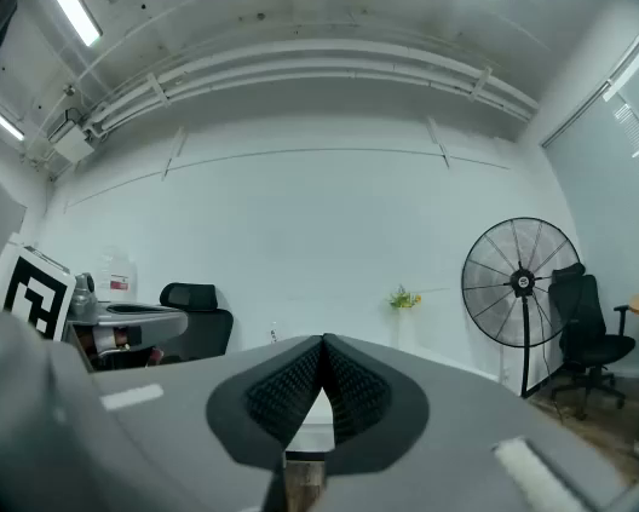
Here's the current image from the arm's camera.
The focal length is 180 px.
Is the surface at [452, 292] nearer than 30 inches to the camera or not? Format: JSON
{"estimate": false}
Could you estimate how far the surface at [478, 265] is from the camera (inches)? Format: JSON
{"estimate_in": 37.6}
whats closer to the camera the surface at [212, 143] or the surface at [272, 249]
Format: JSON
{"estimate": "surface at [272, 249]"}
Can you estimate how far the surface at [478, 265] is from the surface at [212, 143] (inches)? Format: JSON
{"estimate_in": 91.0}
